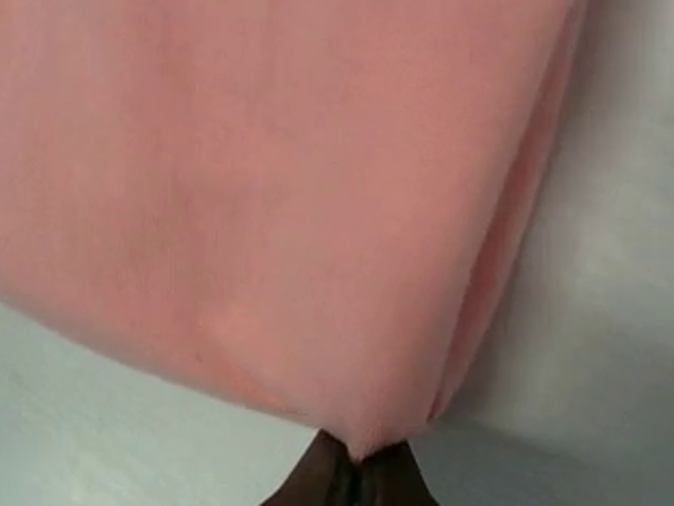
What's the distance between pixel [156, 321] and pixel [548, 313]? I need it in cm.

7.1 cm

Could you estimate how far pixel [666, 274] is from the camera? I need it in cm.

11.7 cm

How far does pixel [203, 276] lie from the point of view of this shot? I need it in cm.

15.0 cm

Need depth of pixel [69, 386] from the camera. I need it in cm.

20.5 cm

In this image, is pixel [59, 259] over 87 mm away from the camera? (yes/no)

yes

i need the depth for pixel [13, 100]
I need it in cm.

16.4 cm

